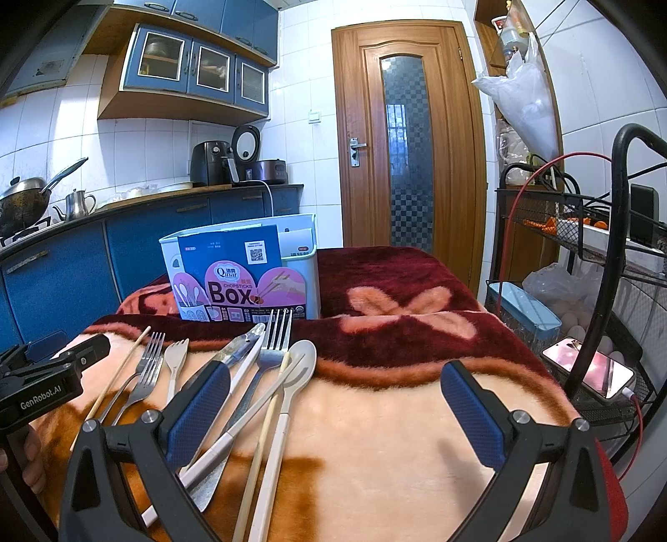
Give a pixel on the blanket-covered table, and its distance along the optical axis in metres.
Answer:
(396,438), 0.130 metres

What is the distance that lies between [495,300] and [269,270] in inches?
16.85

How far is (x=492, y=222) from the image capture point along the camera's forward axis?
48.28 inches

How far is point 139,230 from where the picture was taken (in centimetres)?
62.4

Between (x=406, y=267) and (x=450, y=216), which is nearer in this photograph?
(x=406, y=267)

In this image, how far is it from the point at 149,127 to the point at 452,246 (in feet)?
6.139

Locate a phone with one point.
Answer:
(592, 367)

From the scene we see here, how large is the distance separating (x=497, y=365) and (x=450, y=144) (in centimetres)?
141.5

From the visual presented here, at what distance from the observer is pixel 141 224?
629 mm

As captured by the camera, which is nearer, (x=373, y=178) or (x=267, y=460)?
(x=267, y=460)

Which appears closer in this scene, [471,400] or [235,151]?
[471,400]

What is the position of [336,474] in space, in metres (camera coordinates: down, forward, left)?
(0.098, 0.110, -0.001)

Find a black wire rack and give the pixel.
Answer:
(584, 259)

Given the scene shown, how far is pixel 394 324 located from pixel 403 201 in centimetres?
129.9

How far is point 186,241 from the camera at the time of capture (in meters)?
0.243

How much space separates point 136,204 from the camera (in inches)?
23.37

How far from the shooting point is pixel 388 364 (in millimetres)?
198

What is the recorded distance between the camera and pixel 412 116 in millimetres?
1166

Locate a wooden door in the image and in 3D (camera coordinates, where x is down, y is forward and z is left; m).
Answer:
[409,146], at (-0.812, 1.247, -0.425)

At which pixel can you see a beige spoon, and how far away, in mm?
(302, 359), 198 mm

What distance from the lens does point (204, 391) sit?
80mm

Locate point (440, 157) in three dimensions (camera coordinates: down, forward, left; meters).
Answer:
(-0.742, 1.210, -0.598)
